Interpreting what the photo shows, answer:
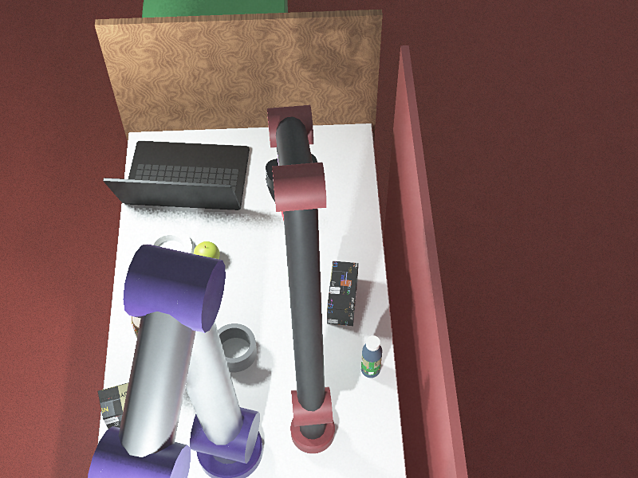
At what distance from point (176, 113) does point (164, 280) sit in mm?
1211

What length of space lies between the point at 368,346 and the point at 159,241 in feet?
2.039

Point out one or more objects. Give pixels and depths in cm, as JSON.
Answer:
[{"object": "laptop", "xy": [184, 169], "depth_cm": 234.9}, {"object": "box", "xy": [342, 293], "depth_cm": 206.5}]

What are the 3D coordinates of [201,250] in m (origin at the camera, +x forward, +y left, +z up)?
(2.155, 0.280, -0.027)

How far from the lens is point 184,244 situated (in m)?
2.205

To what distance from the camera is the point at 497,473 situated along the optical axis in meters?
2.624

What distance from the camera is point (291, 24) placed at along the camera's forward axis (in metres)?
2.143

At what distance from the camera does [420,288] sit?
203.7 centimetres

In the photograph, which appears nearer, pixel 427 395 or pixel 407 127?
pixel 427 395

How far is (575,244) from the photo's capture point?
3068 millimetres

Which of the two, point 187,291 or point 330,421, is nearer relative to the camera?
point 187,291

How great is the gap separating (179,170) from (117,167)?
39.21 inches

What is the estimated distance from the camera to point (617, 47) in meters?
3.590

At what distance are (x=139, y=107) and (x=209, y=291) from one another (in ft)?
3.988

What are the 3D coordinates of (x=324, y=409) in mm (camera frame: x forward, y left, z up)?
(1803, -12, -340)

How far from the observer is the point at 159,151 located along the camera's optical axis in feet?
7.821

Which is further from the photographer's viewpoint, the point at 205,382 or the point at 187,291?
the point at 205,382

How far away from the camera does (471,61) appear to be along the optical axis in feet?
11.657
